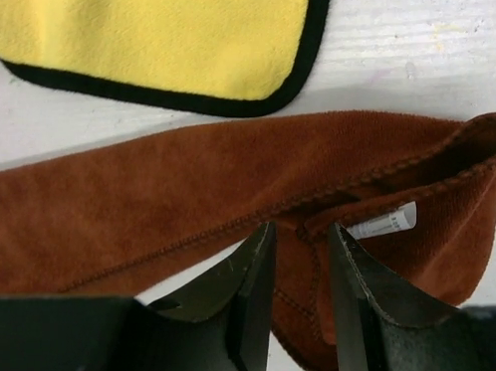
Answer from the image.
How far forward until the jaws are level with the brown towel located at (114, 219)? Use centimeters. 3.4 centimeters
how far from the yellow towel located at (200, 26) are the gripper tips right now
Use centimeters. 11.7 centimeters
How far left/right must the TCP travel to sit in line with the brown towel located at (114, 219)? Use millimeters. left by 97 millimeters
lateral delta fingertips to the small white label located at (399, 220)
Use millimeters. right by 37 millimeters
